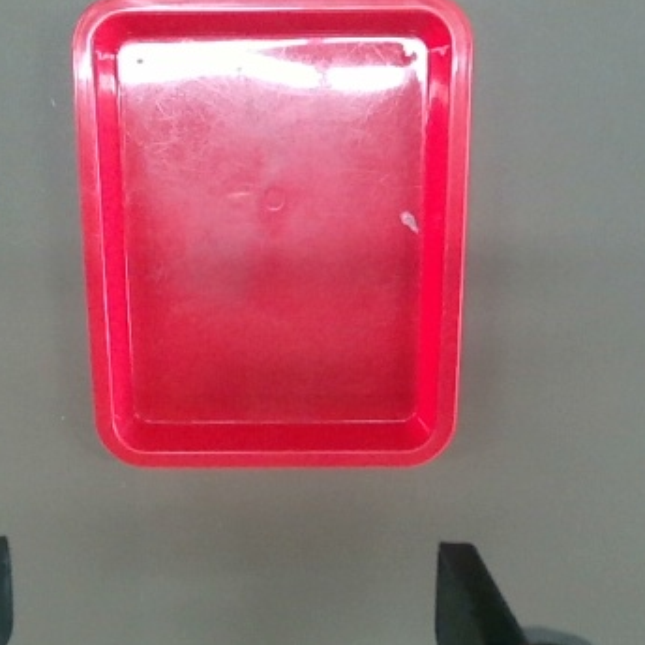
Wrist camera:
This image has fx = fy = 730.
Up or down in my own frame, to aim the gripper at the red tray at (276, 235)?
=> Move the gripper up.
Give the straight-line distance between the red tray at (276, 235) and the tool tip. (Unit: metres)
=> Looks like 0.382 meters.
